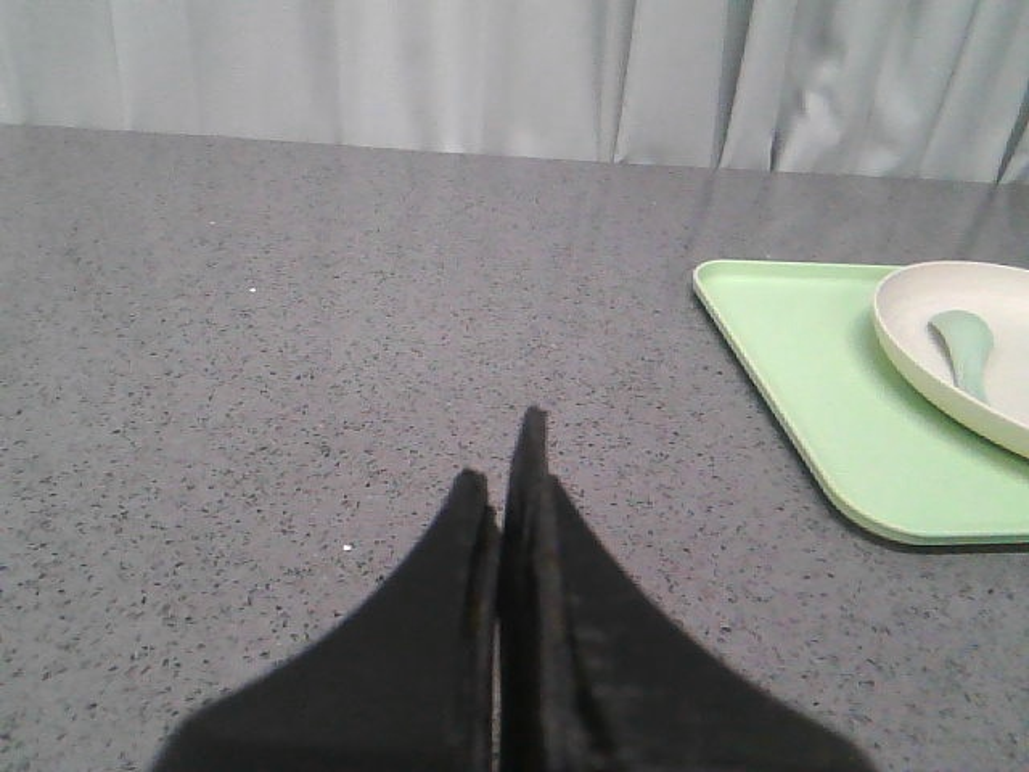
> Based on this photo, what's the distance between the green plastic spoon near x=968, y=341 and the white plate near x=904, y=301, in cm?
Roughly 5.2 centimeters in a straight line.
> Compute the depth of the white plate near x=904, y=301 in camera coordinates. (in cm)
Maybe 53.4 centimeters.
